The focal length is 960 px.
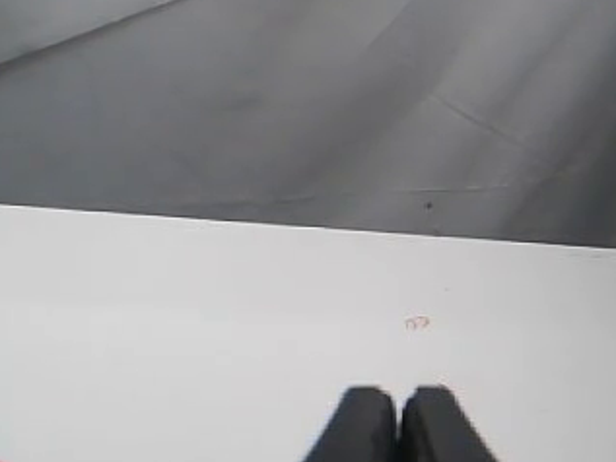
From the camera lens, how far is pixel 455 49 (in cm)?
92.4

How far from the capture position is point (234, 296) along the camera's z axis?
1.946ft

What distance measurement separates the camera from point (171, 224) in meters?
0.684

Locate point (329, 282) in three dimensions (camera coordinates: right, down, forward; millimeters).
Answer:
(14, 33, 616)

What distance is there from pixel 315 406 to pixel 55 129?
0.578 m

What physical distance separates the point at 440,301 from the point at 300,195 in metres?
0.412

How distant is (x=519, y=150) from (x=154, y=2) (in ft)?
1.261

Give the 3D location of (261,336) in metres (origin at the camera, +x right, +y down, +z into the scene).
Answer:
(-0.026, 0.061, 0.552)

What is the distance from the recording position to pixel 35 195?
1.008m

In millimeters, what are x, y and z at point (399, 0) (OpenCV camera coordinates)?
(87, -219, 908)

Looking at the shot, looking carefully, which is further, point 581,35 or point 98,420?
point 581,35

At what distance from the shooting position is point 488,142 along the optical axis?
96.0 cm

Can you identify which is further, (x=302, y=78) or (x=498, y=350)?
(x=302, y=78)

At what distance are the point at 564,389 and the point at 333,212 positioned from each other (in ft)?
1.672

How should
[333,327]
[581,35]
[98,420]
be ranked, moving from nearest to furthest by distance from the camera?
[98,420] < [333,327] < [581,35]

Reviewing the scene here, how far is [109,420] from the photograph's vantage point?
47.6 cm

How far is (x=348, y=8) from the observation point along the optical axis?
35.90 inches

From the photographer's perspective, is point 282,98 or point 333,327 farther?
point 282,98

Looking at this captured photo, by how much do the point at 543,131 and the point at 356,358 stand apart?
0.500 m

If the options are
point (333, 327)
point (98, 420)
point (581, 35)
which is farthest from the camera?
point (581, 35)

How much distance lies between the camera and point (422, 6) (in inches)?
35.76

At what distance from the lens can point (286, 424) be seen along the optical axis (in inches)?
18.79

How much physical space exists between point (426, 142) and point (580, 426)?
1.694 feet
